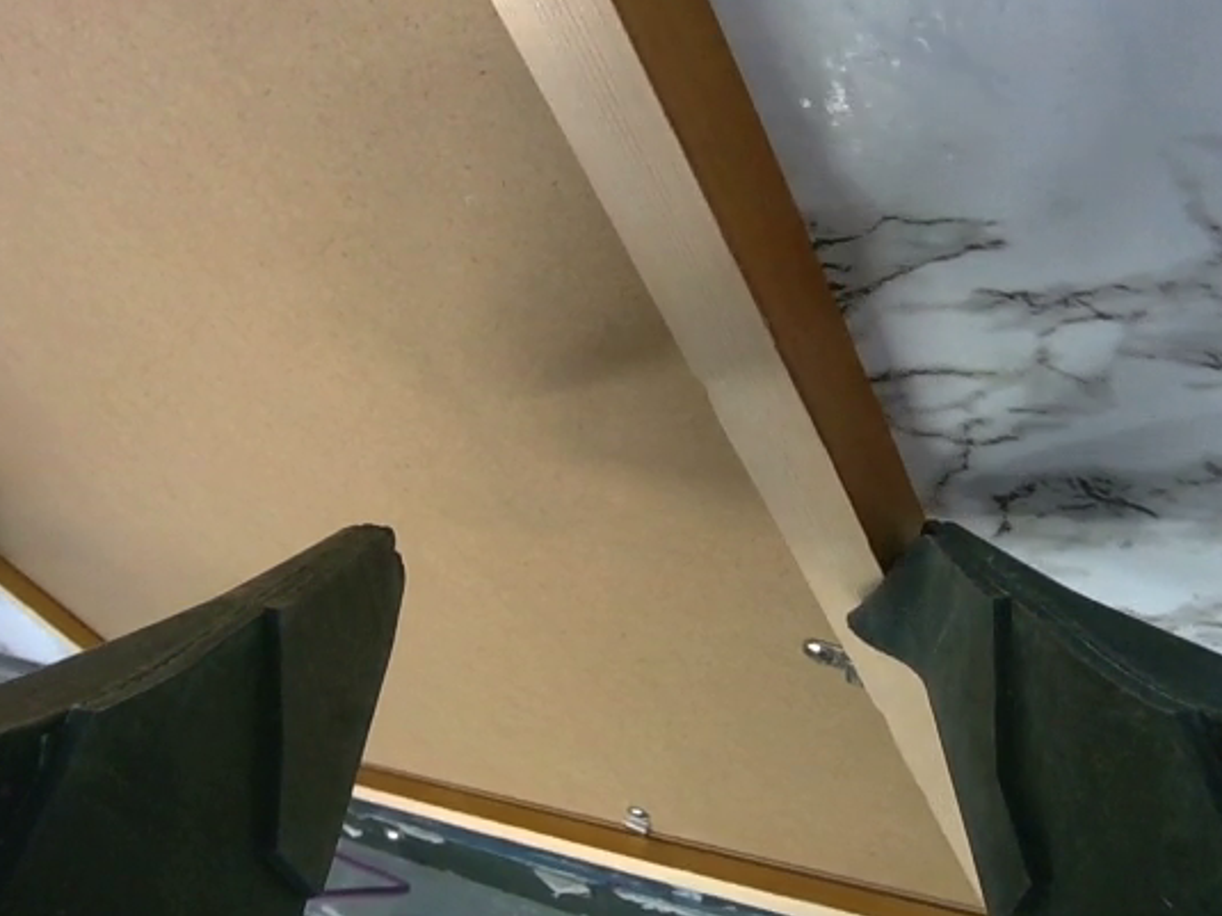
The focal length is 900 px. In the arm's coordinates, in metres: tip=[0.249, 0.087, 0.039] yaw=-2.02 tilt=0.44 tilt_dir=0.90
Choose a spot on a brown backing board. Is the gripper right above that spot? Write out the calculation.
Brown backing board: at (298, 279)
Spot straight below the gripper: (701, 455)
Offset right in the picture ≈ -0.087 m
Offset up in the picture ≈ 0.015 m
Picture right, in the arm's axes = (cos(yaw), sin(yaw)) = (cos(-2.02), sin(-2.02)) = (-0.434, -0.901)
Picture up, in the arm's axes = (-sin(yaw), cos(yaw)) = (0.901, -0.434)
Move = offset right × picture right + offset up × picture up = -0.087 × (-0.434, -0.901) + 0.015 × (0.901, -0.434) = (0.051, 0.072) m
Target = tip + move = (0.249, 0.087) + (0.051, 0.072) = (0.300, 0.159) m
Length of the move = √(0.051² + 0.072²) = 0.088 m
Lined up (within 0.02 m)? 0.088 ≥ 0.02, so no
